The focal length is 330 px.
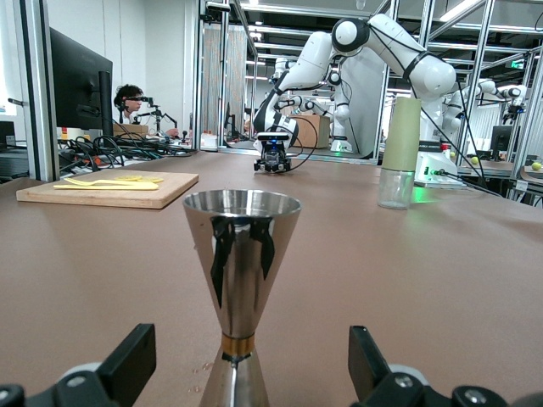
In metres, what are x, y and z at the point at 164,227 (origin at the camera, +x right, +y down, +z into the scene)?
(-0.156, 0.029, 0.464)

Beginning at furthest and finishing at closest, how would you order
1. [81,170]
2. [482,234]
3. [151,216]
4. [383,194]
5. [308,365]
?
[81,170] → [383,194] → [482,234] → [151,216] → [308,365]

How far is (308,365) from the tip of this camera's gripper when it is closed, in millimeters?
65

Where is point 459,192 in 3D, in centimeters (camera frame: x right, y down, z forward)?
(59.4, -4.9, 104.8)

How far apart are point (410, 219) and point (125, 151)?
112.9 centimetres

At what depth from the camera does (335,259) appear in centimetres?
39.0

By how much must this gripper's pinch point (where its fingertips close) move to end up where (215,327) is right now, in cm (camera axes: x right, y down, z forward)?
(-3.3, 2.6, 7.5)

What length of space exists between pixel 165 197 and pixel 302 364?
0.444 m

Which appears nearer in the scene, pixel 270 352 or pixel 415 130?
pixel 270 352

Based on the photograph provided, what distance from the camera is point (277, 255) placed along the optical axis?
4.96 inches

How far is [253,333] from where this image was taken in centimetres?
14.3

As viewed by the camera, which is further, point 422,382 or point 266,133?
point 266,133

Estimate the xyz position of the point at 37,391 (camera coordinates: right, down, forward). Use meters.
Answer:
(-0.124, 0.097, 0.172)

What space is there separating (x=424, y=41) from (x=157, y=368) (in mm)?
1920

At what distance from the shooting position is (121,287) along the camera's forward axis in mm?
286

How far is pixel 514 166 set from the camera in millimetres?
1769

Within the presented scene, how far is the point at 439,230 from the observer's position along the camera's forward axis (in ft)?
1.838

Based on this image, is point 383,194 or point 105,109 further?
point 105,109

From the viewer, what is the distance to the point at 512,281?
0.364 metres

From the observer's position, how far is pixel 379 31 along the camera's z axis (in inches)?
41.06

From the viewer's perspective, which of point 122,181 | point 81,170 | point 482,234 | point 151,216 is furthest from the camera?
point 81,170

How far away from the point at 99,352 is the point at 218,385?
0.100m

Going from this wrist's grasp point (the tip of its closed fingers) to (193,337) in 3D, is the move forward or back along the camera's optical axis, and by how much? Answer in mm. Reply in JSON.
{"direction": "forward", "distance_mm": 61}

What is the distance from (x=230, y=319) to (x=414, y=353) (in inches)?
6.21

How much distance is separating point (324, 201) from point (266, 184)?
237 mm

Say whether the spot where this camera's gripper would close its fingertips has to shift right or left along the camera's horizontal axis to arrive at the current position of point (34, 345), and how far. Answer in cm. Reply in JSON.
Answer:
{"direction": "left", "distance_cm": 14.1}

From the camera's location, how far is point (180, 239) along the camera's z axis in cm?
42.1
